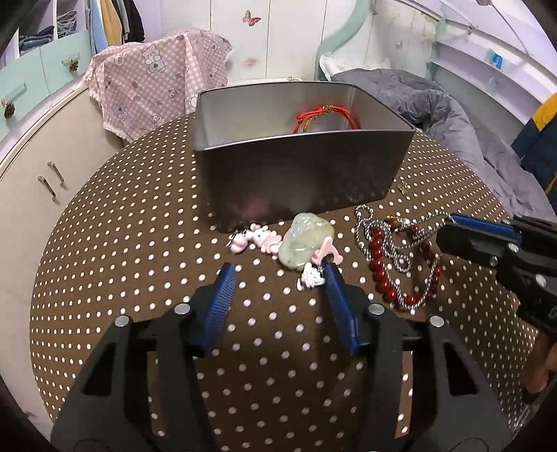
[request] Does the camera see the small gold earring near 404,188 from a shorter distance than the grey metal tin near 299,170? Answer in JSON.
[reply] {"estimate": false}
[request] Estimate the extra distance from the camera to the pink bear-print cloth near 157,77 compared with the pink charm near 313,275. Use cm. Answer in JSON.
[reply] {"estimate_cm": 50.3}
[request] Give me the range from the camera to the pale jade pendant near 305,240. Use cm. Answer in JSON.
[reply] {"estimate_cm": 13.3}
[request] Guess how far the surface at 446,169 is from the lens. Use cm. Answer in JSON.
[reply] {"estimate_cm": 21.0}
